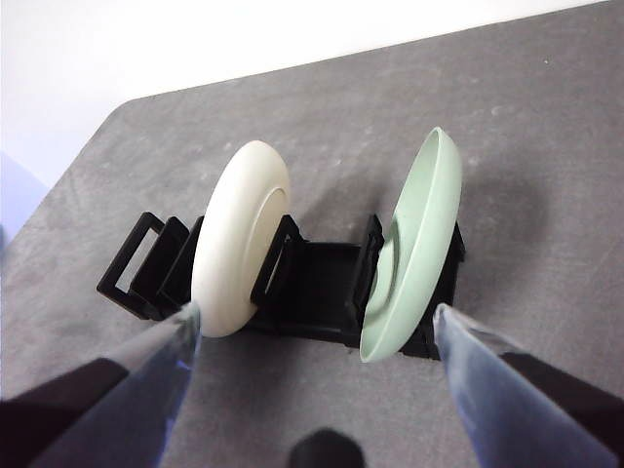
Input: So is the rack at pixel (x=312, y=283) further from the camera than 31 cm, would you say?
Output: Yep.
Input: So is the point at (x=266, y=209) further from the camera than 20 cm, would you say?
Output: Yep.
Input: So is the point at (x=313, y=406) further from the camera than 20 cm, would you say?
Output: Yep.
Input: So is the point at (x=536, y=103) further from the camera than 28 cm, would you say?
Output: Yep.
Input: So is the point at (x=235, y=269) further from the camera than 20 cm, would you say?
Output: Yep.
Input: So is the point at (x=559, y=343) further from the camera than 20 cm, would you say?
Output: Yep.
